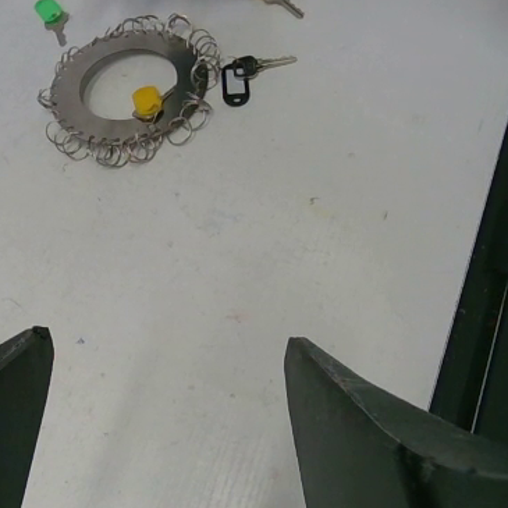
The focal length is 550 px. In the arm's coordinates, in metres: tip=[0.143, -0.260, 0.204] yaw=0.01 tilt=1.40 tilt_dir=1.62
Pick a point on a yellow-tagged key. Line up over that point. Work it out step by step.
Yellow-tagged key: at (148, 99)
Spot straight below the gripper: (257, 475)
Error right in the picture ≈ -0.073 m
Error up in the picture ≈ 0.302 m
Picture right, in the arm's axes = (cos(yaw), sin(yaw)) = (cos(0.01), sin(0.01)) = (1.000, 0.010)
Picture up, in the arm's axes = (-sin(yaw), cos(yaw)) = (-0.010, 1.000)
Move = error right * picture right + error up * picture up = -0.073 * (1.000, 0.010) + 0.302 * (-0.010, 1.000) = (-0.076, 0.301) m
Target = tip + move = (0.143, -0.260) + (-0.076, 0.301) = (0.067, 0.041) m
Distance to move = sqrt((-0.076)^2 + 0.301^2) = 0.310 m
Lined up before the move (within 0.02 m)? 0.310 >= 0.02, so no
